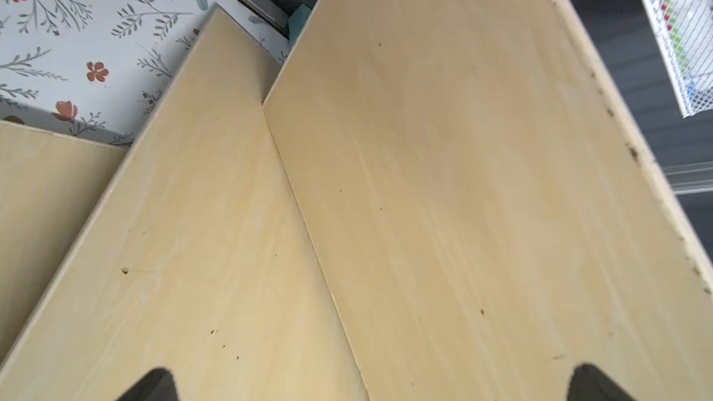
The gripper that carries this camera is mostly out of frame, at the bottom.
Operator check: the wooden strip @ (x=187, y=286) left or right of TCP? left
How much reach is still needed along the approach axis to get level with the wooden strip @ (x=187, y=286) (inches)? 6.2 inches
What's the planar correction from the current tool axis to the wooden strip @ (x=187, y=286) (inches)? left 5.1 inches, down 4.7 inches
